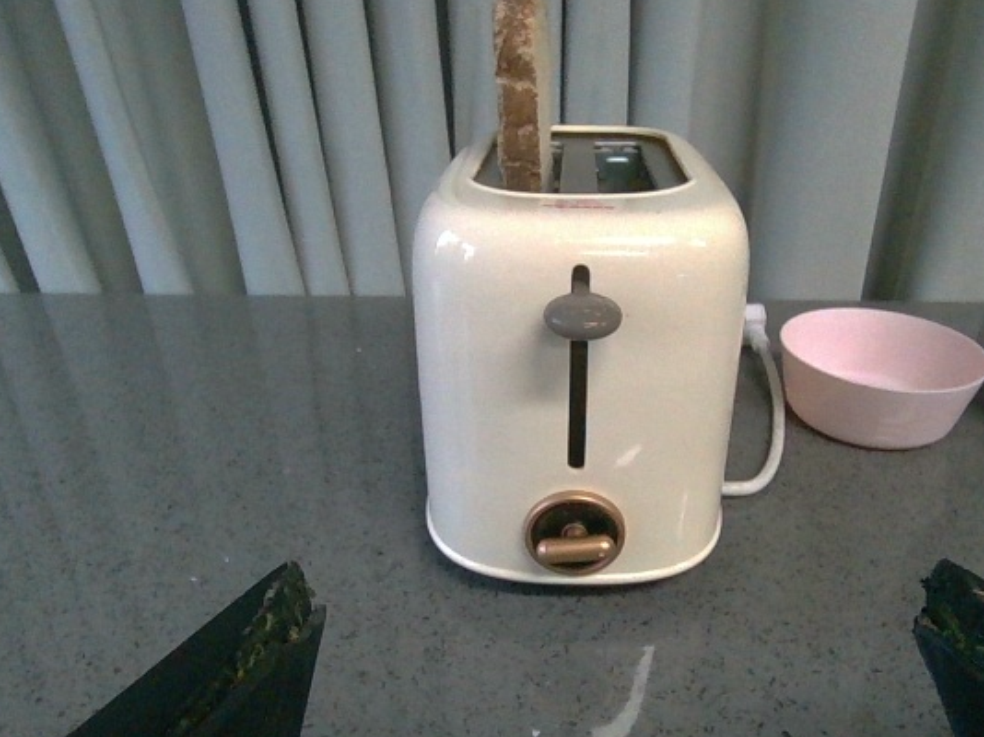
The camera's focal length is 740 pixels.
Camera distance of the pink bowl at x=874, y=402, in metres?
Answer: 0.393 metres or so.
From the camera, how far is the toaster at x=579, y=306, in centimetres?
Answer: Depth: 22.3 centimetres.
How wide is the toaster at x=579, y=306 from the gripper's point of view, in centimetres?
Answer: Close to 11.8 centimetres.
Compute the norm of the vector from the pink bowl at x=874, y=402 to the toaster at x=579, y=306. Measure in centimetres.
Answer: Around 24.0 centimetres, point to point.
